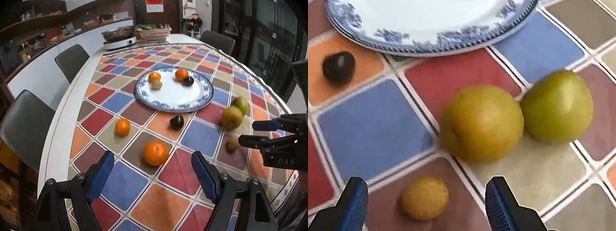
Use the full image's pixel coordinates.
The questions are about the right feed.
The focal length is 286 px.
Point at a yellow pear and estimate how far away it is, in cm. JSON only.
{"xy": [481, 129], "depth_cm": 15.0}
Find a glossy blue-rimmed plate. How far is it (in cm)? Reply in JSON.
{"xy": [422, 40], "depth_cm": 22.5}
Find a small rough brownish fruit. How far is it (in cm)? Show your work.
Position in the image: (425, 198)
Endpoints: (398, 199), (449, 199)
Apparent size = 449 - 398 = 51 px
Physical size ~ 3.0 cm
Distance from the camera = focal length * physical size / apparent size = 286 * 3.0 / 51 = 16.8 cm
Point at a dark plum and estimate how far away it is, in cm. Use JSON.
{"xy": [338, 67], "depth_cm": 20.9}
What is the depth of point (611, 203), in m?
0.159
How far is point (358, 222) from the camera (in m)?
0.105
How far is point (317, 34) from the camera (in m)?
0.258
